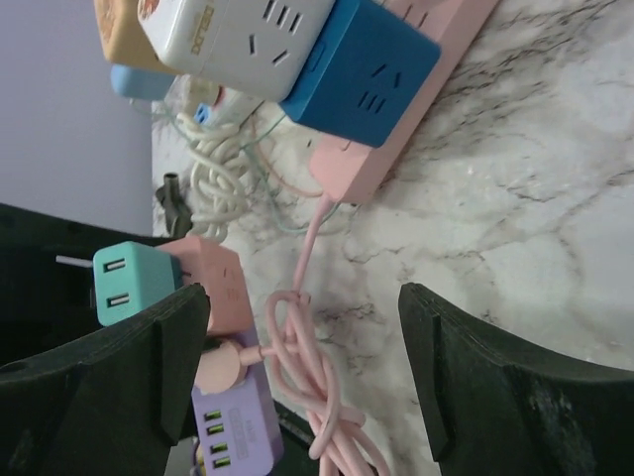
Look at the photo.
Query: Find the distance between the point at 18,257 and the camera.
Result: Roughly 8.5 in.
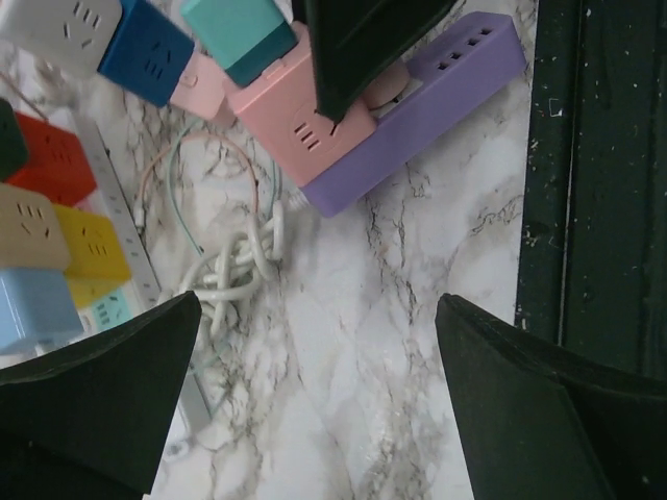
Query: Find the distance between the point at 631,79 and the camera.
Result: Roughly 10.1 in.
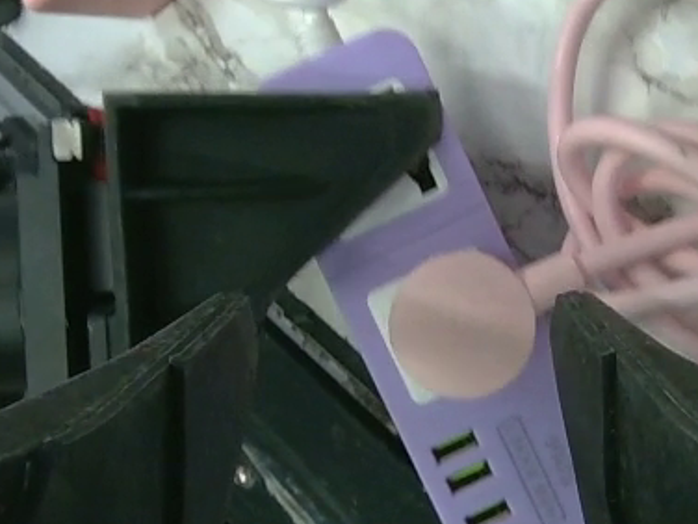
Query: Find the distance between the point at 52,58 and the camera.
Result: Roughly 17.5 in.
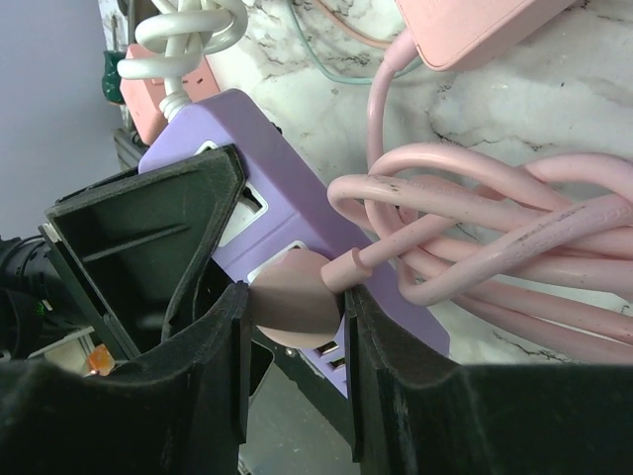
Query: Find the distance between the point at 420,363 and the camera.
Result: Roughly 2.8 in.
